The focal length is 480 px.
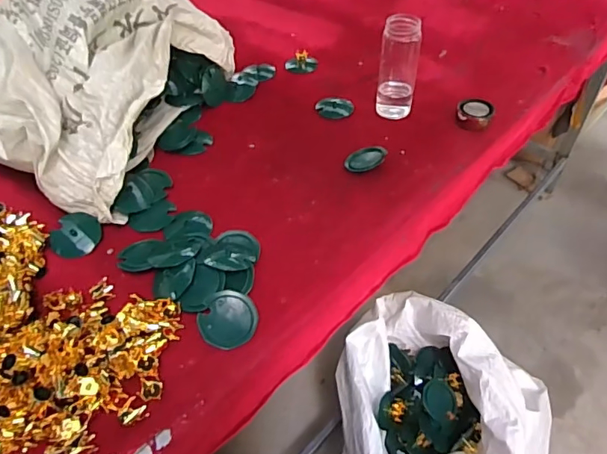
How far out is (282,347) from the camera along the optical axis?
2.068ft

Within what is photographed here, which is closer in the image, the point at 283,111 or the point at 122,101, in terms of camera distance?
the point at 122,101

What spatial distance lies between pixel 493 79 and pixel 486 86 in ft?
0.111

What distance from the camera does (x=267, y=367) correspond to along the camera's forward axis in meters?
0.624

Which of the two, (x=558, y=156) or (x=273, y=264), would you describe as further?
(x=558, y=156)

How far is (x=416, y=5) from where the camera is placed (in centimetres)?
137.1

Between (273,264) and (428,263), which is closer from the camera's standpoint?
(273,264)

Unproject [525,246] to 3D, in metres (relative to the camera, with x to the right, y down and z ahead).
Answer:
(0.777, 0.069, 1.670)

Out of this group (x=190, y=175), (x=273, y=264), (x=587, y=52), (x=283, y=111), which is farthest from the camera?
(x=587, y=52)

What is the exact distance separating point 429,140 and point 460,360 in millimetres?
422

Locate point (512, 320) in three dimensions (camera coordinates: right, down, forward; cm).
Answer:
(68.1, 30.6, 155.1)

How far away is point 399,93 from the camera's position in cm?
95.9

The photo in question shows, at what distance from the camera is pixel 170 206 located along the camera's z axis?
2.609 ft

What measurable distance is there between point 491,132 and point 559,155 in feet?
3.479

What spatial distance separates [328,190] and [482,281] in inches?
40.44

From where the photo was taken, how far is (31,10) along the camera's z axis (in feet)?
2.640

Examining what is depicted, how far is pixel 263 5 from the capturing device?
1.374 m

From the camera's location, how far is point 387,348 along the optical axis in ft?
3.329

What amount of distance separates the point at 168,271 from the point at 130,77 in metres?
0.343

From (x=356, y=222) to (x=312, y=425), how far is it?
0.752 meters

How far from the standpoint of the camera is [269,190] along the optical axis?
0.834 m

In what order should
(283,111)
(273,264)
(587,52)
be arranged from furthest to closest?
(587,52), (283,111), (273,264)

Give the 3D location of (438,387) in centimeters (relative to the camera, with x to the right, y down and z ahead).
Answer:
(26.5, 31.6, 93.5)
